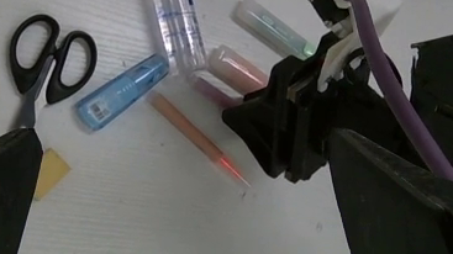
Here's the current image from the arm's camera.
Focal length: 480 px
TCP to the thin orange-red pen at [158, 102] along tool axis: 0.156 m
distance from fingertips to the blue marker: 0.226 m
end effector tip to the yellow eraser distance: 0.223 m
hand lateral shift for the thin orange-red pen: Left by 0.029 m
